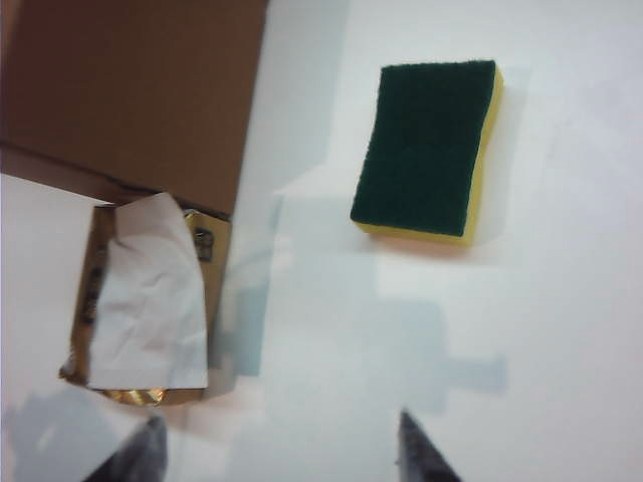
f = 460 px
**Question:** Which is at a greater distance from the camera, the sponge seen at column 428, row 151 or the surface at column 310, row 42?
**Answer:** The surface at column 310, row 42

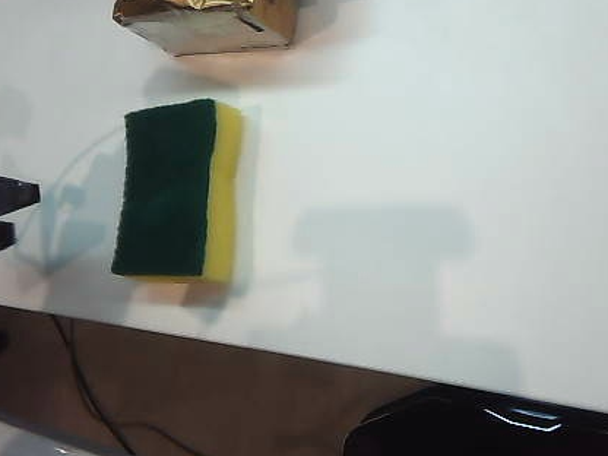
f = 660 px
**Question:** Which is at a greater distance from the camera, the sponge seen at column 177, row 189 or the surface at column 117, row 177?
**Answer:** The surface at column 117, row 177

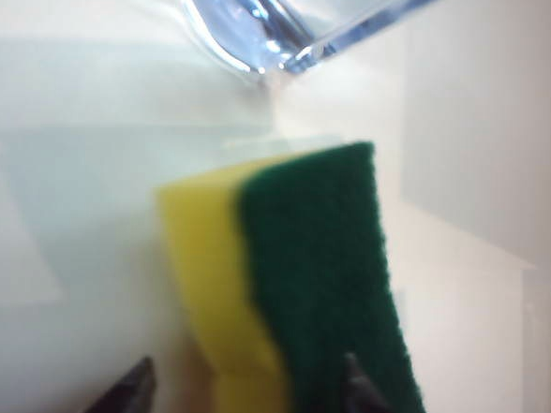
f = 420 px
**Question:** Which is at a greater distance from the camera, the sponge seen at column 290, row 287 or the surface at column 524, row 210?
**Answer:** The surface at column 524, row 210

